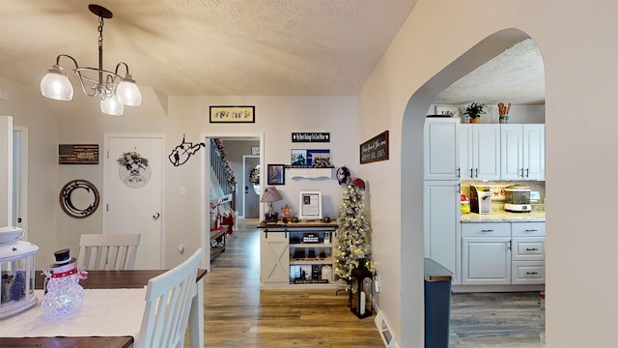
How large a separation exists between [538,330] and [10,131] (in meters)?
5.38

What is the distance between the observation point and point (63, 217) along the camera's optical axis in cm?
356

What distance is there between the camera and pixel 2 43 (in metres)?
2.15

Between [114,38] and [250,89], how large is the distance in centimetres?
147

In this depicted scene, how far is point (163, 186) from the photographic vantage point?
356 centimetres

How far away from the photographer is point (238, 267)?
3.96 m

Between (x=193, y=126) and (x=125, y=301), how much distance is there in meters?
2.66

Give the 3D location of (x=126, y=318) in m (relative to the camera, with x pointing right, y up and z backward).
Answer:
(-0.89, -0.71, -1.21)

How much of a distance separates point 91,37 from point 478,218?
433cm

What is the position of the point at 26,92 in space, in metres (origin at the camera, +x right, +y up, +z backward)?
(-3.59, 1.04, -3.13)

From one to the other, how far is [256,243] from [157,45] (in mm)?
4129

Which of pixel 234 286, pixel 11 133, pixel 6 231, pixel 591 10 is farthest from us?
pixel 234 286

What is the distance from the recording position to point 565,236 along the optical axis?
71cm

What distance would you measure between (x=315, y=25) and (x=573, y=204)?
5.90 feet

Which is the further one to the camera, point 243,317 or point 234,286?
point 234,286

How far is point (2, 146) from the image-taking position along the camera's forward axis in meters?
2.30

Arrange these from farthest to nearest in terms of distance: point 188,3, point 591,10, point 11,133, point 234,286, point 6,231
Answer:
point 234,286 > point 11,133 > point 188,3 > point 6,231 > point 591,10

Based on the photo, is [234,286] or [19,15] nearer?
[19,15]

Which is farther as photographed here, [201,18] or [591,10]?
[201,18]

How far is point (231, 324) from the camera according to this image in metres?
2.45

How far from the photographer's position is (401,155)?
1866 millimetres

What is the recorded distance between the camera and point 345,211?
2.82 m

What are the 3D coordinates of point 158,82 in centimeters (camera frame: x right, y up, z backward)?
(-184, 112, -302)
